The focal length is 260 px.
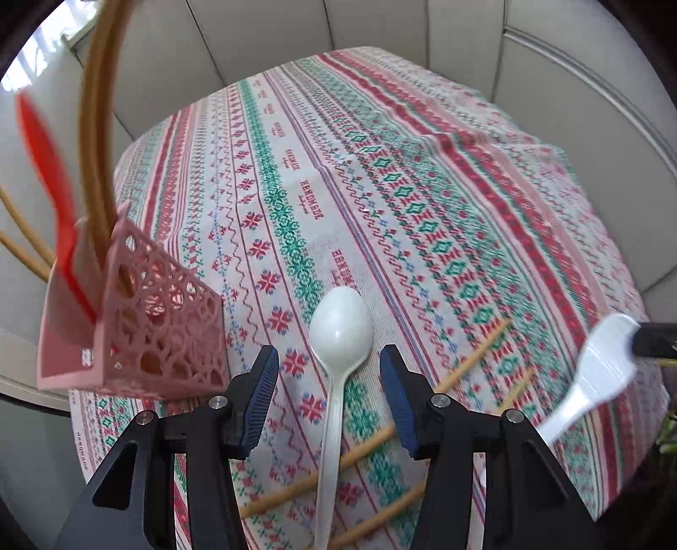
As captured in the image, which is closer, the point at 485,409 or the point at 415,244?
the point at 485,409

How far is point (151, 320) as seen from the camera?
0.303ft

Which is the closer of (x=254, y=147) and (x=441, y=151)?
(x=441, y=151)

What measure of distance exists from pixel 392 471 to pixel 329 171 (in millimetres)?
219

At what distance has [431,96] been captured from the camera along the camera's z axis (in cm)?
25.1

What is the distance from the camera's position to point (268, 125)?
27.0 cm

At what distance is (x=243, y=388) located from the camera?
88mm

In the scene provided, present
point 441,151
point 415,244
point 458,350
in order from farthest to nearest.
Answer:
1. point 441,151
2. point 415,244
3. point 458,350

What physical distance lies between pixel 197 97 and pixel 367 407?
1.008 m

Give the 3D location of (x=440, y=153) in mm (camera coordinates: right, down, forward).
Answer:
(99, -120, 198)

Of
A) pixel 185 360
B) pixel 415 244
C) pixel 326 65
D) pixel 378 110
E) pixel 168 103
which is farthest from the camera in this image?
pixel 168 103

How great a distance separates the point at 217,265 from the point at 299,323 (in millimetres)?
83

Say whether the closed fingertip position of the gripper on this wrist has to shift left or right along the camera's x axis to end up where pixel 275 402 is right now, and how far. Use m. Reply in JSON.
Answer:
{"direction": "left", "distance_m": 0.032}

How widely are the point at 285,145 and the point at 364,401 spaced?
0.810ft

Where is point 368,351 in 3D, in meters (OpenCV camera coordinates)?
(0.021, 0.037, 0.143)

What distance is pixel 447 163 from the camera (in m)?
0.192

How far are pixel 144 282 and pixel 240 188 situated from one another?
15.9 cm

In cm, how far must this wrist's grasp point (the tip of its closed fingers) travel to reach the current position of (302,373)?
2.8

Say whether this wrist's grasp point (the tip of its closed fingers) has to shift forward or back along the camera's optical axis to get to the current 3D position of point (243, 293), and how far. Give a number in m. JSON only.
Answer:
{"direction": "forward", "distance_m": 0.042}

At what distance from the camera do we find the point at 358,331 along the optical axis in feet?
0.465

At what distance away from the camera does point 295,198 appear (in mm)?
198

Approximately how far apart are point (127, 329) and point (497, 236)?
8.75 inches

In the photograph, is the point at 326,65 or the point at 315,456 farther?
the point at 326,65

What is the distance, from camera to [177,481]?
12.1 centimetres

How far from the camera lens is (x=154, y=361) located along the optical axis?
8.7 centimetres

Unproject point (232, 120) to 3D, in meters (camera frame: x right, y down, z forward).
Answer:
(-0.139, -0.235, 0.297)

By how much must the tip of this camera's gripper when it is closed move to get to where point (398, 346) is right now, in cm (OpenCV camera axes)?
(3.9, 0.0, 1.3)
